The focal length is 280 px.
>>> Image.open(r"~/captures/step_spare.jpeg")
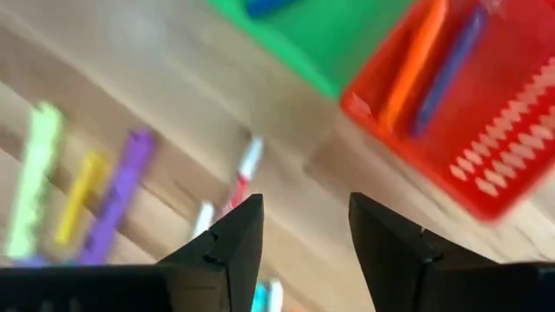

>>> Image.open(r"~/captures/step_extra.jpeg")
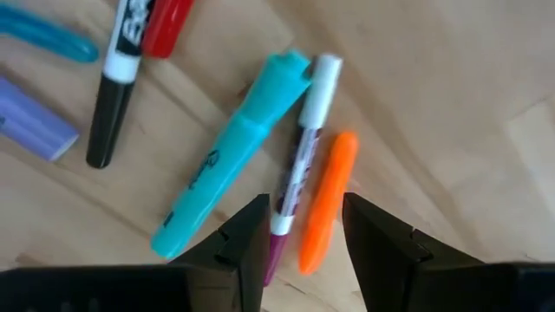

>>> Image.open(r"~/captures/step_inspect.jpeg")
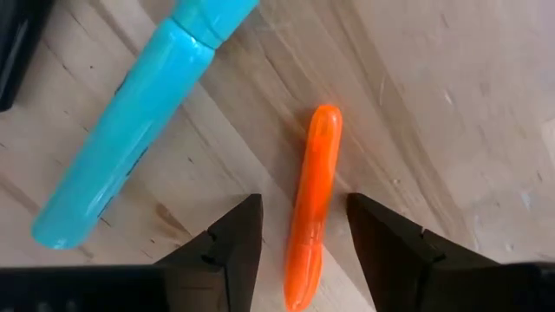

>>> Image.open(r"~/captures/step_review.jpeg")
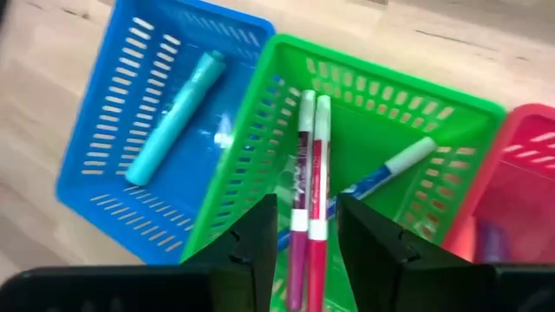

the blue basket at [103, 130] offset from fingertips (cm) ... left 13.8, up 0.4, forward 9.7
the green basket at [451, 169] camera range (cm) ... 13.6
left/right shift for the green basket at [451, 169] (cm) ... right 7.1
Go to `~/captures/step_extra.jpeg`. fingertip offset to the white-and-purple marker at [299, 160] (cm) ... left 0.3, up 0.9, forward 2.5
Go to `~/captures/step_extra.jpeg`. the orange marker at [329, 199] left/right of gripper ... right
